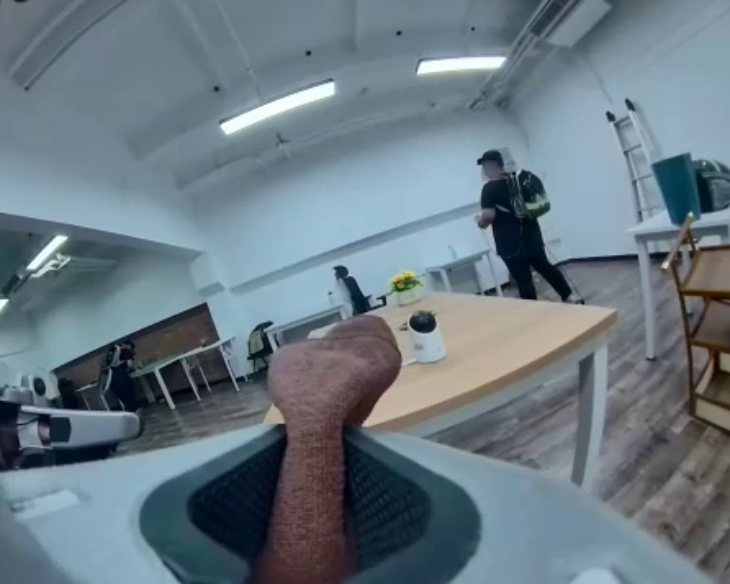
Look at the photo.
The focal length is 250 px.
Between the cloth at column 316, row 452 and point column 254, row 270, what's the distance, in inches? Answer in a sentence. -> The 3D distance between the cloth at column 316, row 452 and point column 254, row 270 comes to 148.8 in.
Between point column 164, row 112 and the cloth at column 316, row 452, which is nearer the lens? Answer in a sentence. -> Between the cloth at column 316, row 452 and point column 164, row 112, the one that comes first in depth is the cloth at column 316, row 452.
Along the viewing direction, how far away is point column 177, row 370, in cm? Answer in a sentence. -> The distance between the lens and point column 177, row 370 is 336.4 cm.
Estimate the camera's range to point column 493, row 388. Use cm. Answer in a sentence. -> The range from the camera to point column 493, row 388 is 39.5 cm.
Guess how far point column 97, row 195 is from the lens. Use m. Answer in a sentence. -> Point column 97, row 195 is at a depth of 1.372 m.
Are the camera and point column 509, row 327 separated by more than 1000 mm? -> no
